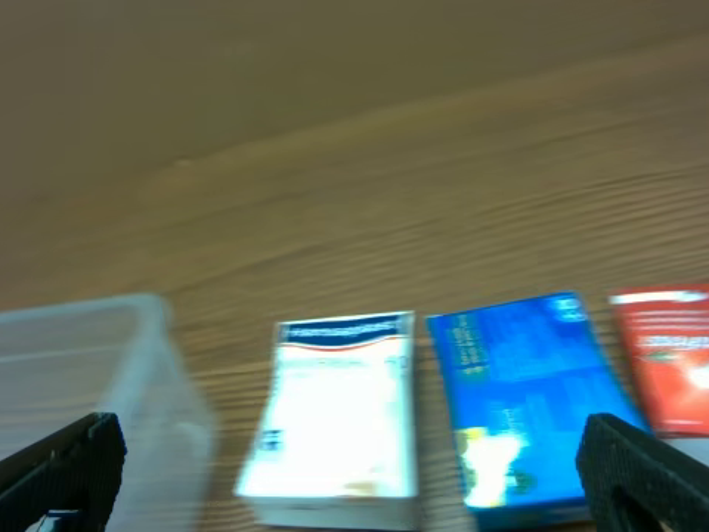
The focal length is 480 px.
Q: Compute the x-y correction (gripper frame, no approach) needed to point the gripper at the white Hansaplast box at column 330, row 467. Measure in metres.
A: left by 0.007 metres; down by 0.100 metres
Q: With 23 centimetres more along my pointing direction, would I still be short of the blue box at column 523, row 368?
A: no
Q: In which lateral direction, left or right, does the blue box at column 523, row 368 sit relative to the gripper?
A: right
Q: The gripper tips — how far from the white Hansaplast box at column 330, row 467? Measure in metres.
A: 0.131 metres
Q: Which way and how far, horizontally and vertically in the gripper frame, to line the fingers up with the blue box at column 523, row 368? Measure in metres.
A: right by 0.087 metres; down by 0.072 metres
